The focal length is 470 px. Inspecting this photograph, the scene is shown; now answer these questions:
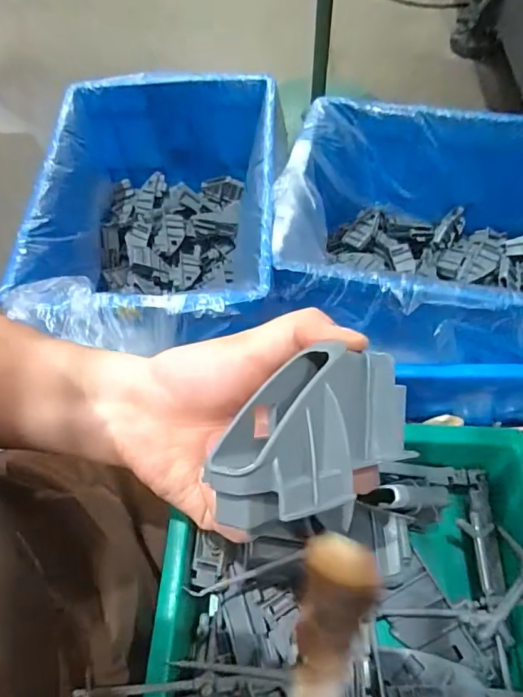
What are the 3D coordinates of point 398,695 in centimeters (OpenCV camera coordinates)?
(8.6, 21.8, 27.5)

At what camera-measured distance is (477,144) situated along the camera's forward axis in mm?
910

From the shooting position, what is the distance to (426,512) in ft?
1.142

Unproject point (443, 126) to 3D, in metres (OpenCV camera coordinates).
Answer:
(0.329, -0.396, 0.896)

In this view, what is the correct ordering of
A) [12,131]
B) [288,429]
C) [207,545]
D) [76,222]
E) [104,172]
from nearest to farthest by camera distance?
[288,429]
[207,545]
[76,222]
[104,172]
[12,131]

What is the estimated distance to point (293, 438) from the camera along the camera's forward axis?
15.0cm

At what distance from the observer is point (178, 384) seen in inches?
8.28

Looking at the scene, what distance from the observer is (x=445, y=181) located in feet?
3.268

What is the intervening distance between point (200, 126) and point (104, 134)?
210 millimetres

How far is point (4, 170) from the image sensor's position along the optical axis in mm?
1434

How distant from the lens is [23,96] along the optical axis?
1548 millimetres

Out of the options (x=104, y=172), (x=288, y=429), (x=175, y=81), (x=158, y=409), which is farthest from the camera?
(x=104, y=172)

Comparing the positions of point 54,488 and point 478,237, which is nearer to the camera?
point 54,488

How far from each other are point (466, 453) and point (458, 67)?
149.5cm

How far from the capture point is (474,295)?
67.1 cm

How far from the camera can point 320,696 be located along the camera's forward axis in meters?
0.109

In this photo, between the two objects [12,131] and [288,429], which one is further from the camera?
[12,131]

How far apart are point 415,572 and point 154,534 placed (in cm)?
21.0

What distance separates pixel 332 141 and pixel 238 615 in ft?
2.680

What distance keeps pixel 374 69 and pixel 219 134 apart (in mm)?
720

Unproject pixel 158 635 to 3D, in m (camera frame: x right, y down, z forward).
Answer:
(-0.066, 0.185, 0.285)

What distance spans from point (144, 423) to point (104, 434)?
2.8cm

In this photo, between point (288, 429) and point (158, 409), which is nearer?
point (288, 429)
